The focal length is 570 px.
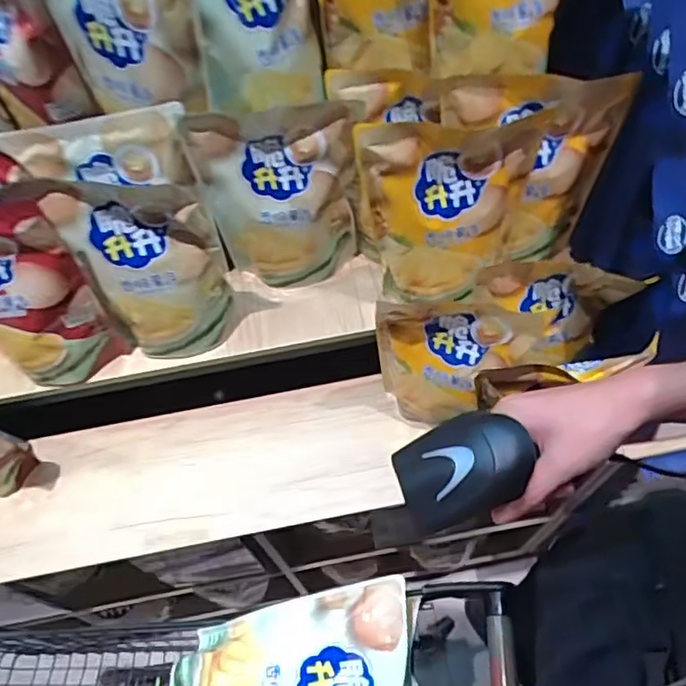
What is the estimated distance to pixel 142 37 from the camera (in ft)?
1.902

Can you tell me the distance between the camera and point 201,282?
0.695 metres

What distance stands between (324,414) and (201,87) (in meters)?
0.461

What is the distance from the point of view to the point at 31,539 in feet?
2.593

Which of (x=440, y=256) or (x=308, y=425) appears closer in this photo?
(x=440, y=256)

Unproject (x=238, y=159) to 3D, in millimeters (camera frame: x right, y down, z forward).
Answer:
(-122, -214, 668)

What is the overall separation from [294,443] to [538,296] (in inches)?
15.39

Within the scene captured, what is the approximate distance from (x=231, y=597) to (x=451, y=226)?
885 mm

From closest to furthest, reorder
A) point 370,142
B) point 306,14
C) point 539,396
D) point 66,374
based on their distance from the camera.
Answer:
point 539,396, point 370,142, point 306,14, point 66,374

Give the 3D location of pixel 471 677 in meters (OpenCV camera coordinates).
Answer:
(0.281, 0.733, 1.256)

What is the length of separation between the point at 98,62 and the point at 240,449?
520 mm

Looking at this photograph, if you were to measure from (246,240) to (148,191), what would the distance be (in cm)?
18.1

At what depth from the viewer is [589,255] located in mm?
793

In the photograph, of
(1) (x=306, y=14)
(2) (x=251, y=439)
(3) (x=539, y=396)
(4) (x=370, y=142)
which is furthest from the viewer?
(2) (x=251, y=439)

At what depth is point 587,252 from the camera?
2.599ft

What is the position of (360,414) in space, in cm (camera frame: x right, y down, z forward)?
(2.7, 10.5, 84.5)

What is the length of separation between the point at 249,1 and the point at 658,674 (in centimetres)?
69.6

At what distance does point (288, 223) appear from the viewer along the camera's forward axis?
72.1cm

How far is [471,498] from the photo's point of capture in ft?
1.307

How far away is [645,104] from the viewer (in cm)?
63.7

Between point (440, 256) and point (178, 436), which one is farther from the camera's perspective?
point (178, 436)

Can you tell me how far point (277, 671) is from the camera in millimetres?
585
